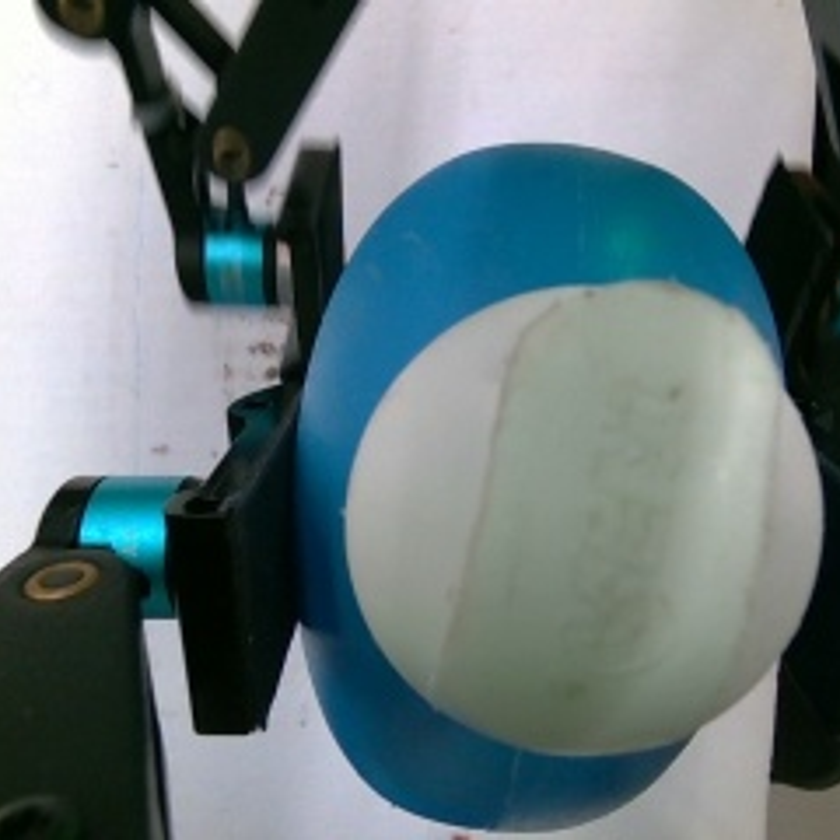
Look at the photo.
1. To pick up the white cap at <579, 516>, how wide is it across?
The width of the white cap at <579, 516> is 43 mm.
